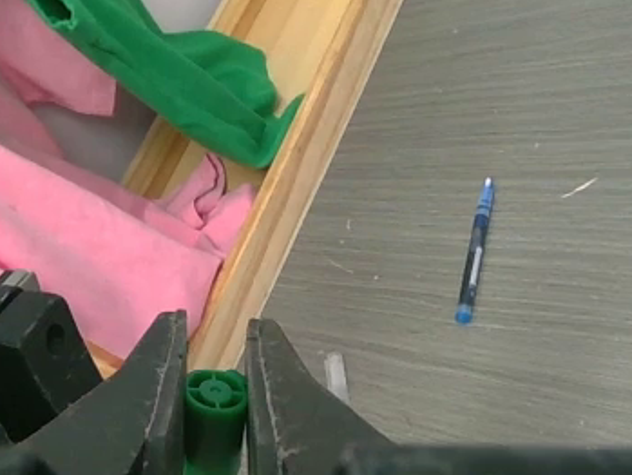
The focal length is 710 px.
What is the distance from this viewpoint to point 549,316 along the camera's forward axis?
0.477 meters

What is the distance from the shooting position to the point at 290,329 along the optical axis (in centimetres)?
59.0

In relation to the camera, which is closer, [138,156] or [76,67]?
[76,67]

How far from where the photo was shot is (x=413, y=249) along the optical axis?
56.7 centimetres

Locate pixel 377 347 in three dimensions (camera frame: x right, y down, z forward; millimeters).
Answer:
(44, 81, 536)

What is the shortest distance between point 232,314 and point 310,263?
0.081 m

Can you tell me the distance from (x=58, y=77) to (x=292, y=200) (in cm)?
26.1

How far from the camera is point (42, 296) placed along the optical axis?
172 mm

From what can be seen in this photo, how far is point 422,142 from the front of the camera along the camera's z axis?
0.623 metres

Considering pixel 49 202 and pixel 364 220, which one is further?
pixel 364 220

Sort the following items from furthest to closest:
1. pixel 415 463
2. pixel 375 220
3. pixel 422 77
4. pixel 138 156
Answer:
1. pixel 138 156
2. pixel 422 77
3. pixel 375 220
4. pixel 415 463

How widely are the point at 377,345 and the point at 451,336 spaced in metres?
0.057

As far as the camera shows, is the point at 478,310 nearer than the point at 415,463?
No

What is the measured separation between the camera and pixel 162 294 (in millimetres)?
539

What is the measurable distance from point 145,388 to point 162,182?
0.701 m

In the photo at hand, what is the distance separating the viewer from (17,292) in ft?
0.569

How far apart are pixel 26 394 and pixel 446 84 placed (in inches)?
21.32

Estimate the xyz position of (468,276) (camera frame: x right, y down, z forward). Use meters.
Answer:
(0.106, 0.028, 0.519)

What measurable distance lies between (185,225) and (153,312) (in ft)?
0.563

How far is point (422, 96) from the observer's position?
0.651 metres

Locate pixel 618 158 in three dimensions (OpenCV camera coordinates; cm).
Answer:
(20.5, -5.4, 51.3)

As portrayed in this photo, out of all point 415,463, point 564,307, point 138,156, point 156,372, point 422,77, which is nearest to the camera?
point 415,463

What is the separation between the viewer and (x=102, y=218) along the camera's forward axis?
512 millimetres
